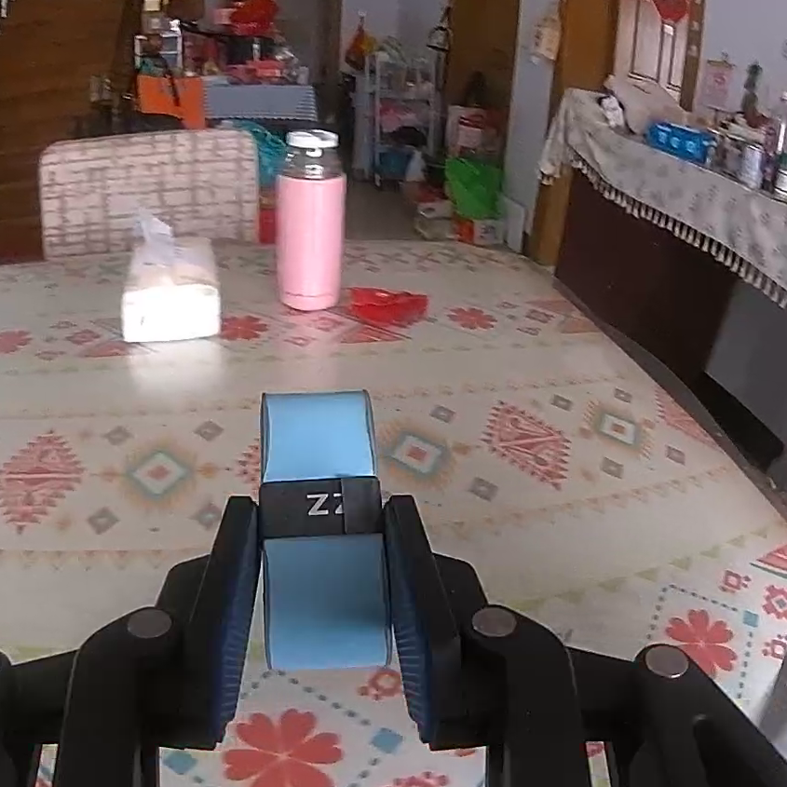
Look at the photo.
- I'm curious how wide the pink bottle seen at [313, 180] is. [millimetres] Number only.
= 68
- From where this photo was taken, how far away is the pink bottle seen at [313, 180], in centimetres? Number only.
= 53.5
